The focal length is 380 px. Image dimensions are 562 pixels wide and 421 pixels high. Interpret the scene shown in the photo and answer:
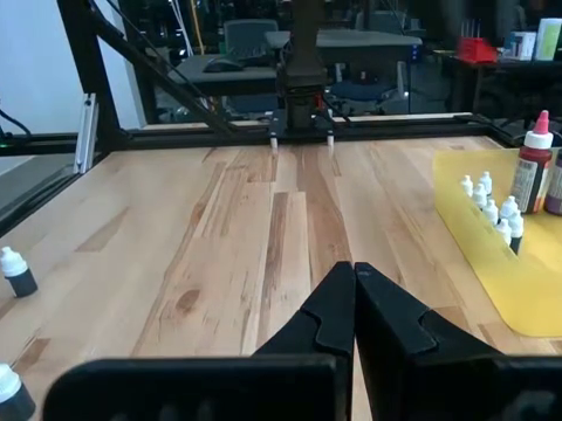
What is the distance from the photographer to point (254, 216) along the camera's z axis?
487 millimetres

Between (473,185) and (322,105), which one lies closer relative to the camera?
(473,185)

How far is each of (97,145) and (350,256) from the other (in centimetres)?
58.0

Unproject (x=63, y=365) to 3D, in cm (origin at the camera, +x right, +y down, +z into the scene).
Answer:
(-16.0, 11.5, 29.8)

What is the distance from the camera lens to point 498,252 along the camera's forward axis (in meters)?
0.283

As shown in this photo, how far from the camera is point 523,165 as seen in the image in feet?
1.367

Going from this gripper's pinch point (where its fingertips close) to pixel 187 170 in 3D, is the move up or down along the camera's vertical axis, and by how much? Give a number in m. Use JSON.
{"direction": "up", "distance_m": 0.086}

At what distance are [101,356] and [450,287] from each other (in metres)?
0.294

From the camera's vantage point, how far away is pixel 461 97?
100.56 inches

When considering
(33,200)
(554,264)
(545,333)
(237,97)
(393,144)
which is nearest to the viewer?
(545,333)

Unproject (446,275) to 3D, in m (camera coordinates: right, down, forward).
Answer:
(0.158, 0.062, 0.351)

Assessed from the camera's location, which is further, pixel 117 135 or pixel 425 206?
pixel 117 135

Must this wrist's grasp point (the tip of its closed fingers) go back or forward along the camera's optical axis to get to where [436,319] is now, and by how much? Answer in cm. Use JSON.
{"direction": "back", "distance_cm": 4.0}

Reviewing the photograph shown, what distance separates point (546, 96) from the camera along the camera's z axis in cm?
275.2

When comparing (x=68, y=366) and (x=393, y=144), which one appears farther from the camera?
(x=393, y=144)

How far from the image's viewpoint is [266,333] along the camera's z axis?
307 mm

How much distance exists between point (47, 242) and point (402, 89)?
2.711 metres

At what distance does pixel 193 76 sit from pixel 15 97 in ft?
6.502

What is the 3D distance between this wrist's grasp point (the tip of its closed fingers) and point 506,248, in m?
0.225

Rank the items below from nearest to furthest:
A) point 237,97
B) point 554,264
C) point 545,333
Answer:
point 545,333 → point 554,264 → point 237,97

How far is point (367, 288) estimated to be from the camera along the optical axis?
3.35 inches

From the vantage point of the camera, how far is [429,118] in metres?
0.789

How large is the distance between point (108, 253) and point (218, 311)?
0.172 meters

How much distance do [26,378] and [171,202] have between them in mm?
285

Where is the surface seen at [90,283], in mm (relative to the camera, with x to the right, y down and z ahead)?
(-183, 71, 388)

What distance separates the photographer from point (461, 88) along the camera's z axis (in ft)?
8.309

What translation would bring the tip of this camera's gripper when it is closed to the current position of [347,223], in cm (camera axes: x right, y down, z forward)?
(5.9, -0.3, 34.6)
